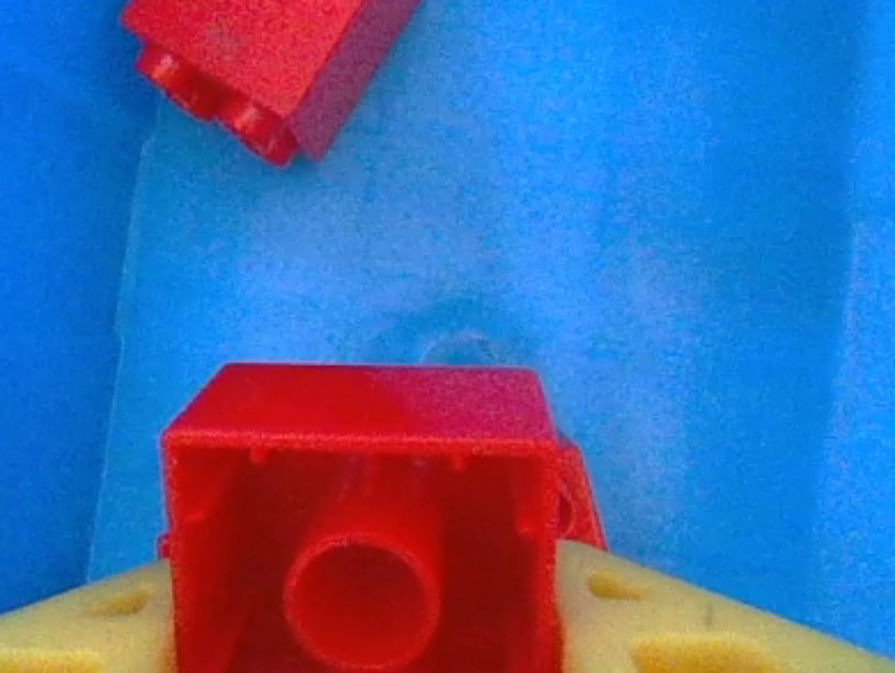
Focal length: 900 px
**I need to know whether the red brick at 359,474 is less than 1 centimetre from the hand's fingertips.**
no

